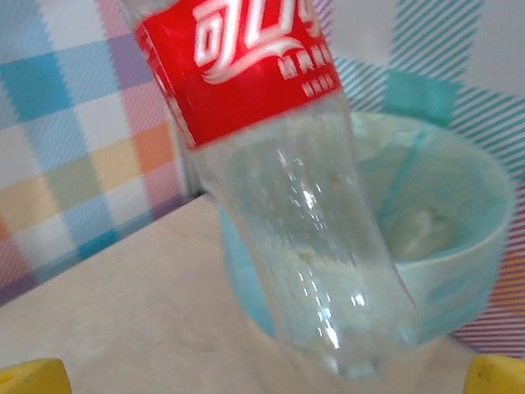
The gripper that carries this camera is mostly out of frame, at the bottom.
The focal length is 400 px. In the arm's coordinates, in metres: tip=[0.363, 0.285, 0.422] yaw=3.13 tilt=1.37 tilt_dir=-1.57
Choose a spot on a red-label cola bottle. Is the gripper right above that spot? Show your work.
Red-label cola bottle: at (238, 56)
Going straight down, the gripper lands: below the picture
Offset right in the picture: about -0.007 m
Offset up in the picture: about 0.074 m
Picture right, in the arm's axes = (cos(yaw), sin(yaw)) = (cos(3.13), sin(3.13)) = (-1.000, 0.012)
Picture up, in the arm's axes = (-sin(yaw), cos(yaw)) = (-0.012, -1.000)
Move = offset right * picture right + offset up * picture up = -0.007 * (-1.000, 0.012) + 0.074 * (-0.012, -1.000) = (0.006, -0.074) m
Goal = tip + move = (0.363, 0.285) + (0.006, -0.074) = (0.369, 0.211) m
Length of the move = sqrt(0.006^2 + (-0.074)^2) = 0.074 m
Lined up (within 0.02 m)? 0.074 >= 0.02, so no
